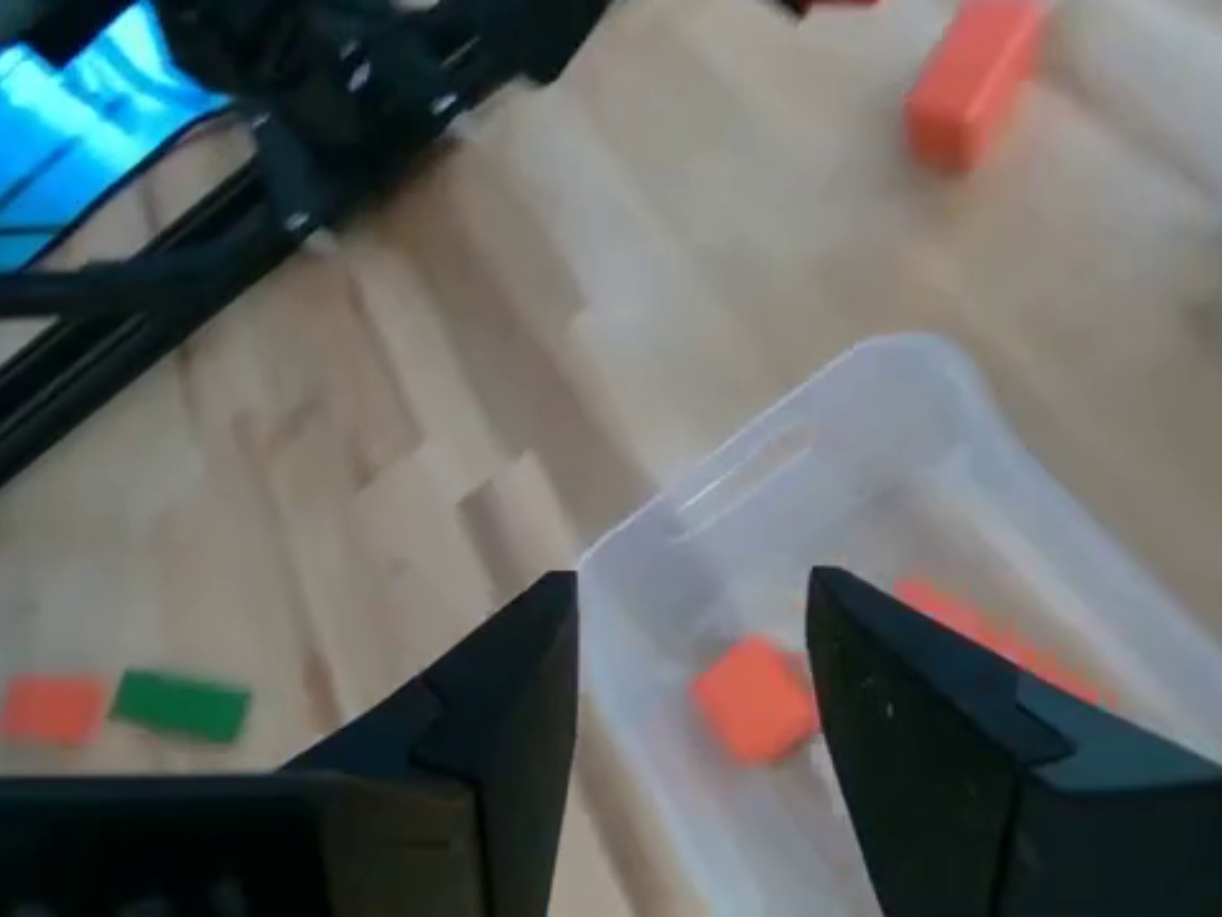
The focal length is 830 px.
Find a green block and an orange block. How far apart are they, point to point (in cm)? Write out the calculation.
Green block: at (182, 704), depth: about 39.3 cm
Orange block: at (983, 59), depth: about 32.8 cm
Difference across the image: about 45.1 cm
Depth difference = 39.3 - 32.8 = 6.5 cm
Distance = sqrt(difference across the image^2 + depth difference^2) = sqrt(45.1^2 + 6.5^2) = 45.6 cm
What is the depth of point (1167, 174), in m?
0.312
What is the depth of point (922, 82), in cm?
33.3
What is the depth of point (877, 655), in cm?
8.2
